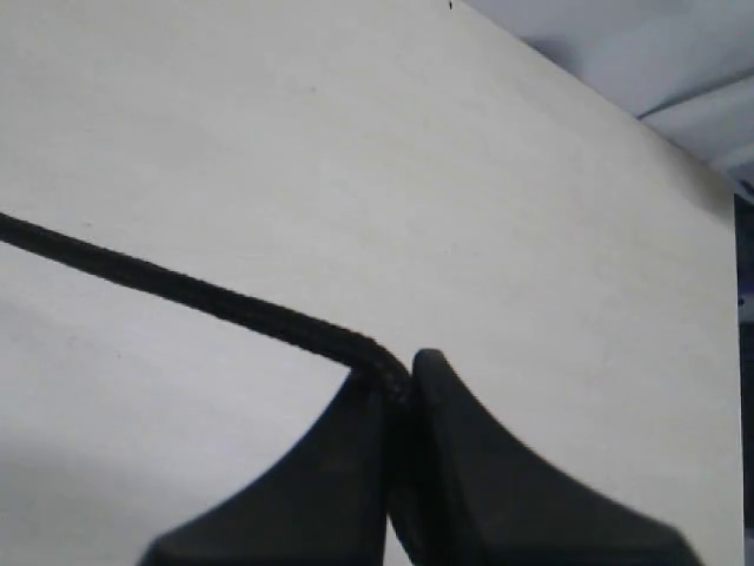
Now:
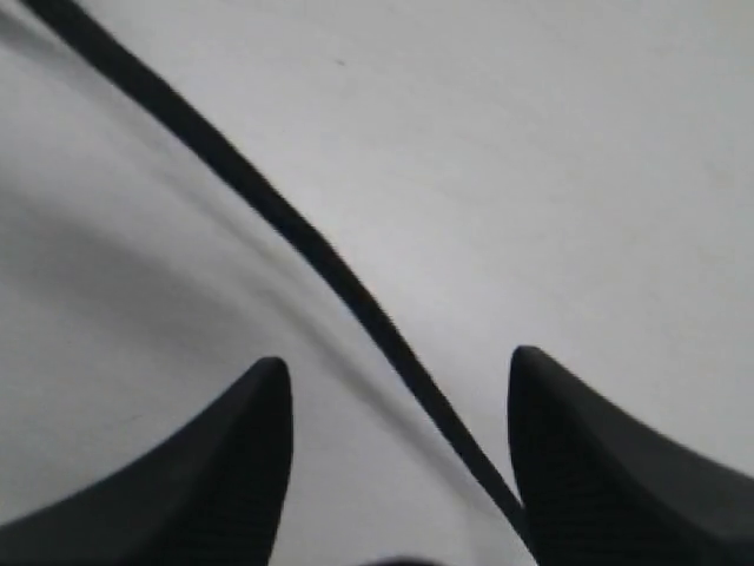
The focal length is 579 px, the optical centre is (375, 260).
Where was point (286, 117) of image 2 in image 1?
[35, 265]
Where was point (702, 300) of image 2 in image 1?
[370, 315]
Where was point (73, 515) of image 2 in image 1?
on the gripper
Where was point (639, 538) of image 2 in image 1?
on the gripper
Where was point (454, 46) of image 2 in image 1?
[142, 202]
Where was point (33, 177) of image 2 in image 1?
out of view
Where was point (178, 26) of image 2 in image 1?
out of view
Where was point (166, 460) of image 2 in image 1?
on the gripper
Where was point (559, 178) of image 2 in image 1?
[239, 262]
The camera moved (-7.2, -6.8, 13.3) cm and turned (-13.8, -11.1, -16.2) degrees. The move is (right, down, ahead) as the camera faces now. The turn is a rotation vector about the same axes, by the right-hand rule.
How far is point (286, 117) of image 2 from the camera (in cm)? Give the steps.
Match in image 1: (35, 265)
Lens distortion: small
Corrected for the turn = (35, 265) rotated by (13.8, 11.1, 16.2) degrees = (190, 53)
Disparity in x = 190 - 286 = -96 px
Pixels from centre = 190 - 375 = -185 px
Depth = (focal length * move right - pixels from centre * move ahead) / disparity = (579 * (-7.2) - (-185) * 13.3) / (-96) = (-4168.8 - (-2460.5)) / (-96) = -1708.3 / (-96) = 17.8 cm
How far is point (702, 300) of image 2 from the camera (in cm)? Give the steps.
Match in image 1: (370, 315)
Lens distortion: small
Corrected for the turn = (370, 315) rotated by (13.8, 11.1, 16.2) degrees = (487, 188)
Disparity in x = 487 - 702 = -215 px
Pixels from centre = 487 - 375 = 112 px
Depth = (focal length * move right - pixels from centre * move ahead) / disparity = (579 * (-7.2) - 112 * 13.3) / (-215) = (-4168.8 - 1489.6) / (-215) = -5658.4 / (-215) = 26.3 cm
